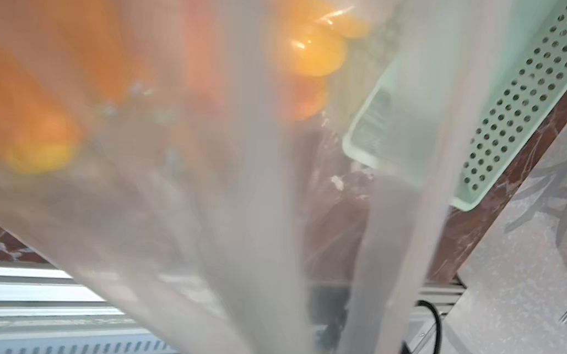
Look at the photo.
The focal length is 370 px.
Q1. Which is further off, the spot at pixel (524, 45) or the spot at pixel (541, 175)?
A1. The spot at pixel (541, 175)

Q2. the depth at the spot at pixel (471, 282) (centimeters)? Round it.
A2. Approx. 75 centimetres

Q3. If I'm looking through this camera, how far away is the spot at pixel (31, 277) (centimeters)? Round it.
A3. Approx. 40 centimetres

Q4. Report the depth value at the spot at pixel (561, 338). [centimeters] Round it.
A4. Approx. 59 centimetres

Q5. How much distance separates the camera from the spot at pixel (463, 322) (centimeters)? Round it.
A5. Approx. 76 centimetres

